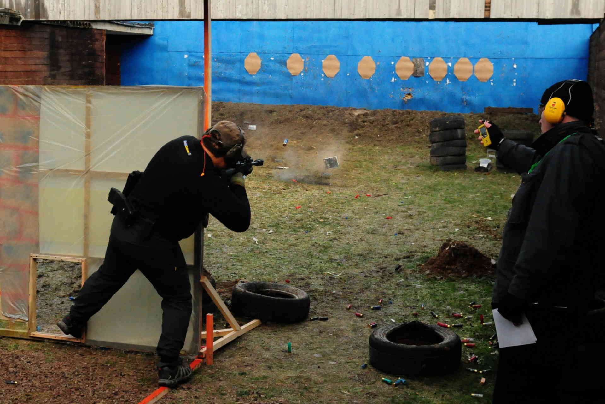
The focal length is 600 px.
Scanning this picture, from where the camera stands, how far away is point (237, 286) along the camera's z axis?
6.37 m

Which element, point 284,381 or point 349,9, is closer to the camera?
point 284,381

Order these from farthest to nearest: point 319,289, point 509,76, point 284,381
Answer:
point 509,76
point 319,289
point 284,381

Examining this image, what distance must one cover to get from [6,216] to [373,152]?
13.8 metres

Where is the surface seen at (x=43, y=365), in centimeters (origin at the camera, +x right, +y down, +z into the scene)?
(-216, 136, 498)

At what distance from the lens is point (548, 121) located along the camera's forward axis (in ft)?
11.4

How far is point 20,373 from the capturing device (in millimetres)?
4816

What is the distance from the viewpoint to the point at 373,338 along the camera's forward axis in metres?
5.07

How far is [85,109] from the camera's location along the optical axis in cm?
530

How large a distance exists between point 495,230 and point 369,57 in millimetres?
13726

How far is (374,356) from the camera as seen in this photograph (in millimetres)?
5051

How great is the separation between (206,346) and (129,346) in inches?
29.4

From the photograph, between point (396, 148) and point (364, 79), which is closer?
point (396, 148)

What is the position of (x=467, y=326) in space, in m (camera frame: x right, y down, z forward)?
(1.67, 1.26, 6.04)

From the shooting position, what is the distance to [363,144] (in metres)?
19.5

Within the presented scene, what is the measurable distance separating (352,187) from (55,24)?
9557mm

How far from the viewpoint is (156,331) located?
524cm

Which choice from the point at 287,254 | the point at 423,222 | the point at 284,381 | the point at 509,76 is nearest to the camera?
the point at 284,381

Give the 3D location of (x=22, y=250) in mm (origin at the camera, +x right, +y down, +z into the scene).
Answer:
(-2591, 450, 5520)

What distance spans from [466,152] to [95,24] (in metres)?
12.1

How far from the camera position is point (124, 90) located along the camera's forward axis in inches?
204

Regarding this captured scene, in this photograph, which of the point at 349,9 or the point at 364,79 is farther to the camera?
the point at 364,79

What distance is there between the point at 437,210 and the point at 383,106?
38.2 feet
